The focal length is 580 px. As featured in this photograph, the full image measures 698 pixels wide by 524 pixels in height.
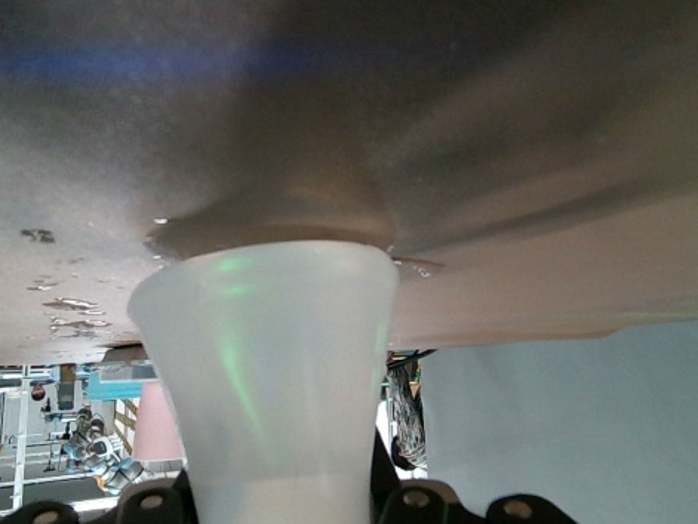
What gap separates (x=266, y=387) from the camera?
0.376 ft

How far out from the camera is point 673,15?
56 mm

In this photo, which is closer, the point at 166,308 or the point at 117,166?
the point at 117,166

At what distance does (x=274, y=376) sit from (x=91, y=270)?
0.080 m

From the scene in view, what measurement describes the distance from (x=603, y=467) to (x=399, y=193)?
1.679 meters

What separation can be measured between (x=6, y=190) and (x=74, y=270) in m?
0.074

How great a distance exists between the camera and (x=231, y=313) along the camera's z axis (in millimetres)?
115

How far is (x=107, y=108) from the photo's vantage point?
2.65 inches

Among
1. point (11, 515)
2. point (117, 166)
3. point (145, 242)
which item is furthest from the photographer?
point (145, 242)

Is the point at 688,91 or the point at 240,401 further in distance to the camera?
the point at 240,401

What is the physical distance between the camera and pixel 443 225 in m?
0.133

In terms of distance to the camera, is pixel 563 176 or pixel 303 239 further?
pixel 303 239

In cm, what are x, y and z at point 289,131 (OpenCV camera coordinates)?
(-0.8, -1.8, 7.7)

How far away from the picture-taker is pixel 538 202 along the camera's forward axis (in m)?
0.118

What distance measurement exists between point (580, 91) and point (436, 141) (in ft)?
0.068

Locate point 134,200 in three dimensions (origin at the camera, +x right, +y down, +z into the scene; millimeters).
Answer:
(-39, -11, 103)

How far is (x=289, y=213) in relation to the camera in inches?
4.61

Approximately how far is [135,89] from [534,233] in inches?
4.34

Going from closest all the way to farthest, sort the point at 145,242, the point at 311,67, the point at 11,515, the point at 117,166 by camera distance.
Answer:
1. the point at 311,67
2. the point at 117,166
3. the point at 11,515
4. the point at 145,242

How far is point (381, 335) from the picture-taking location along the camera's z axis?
13.2 centimetres

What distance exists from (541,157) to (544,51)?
34 mm

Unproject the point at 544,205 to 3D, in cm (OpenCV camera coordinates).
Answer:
(4.1, -1.2, 12.0)

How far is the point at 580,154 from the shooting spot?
92 mm
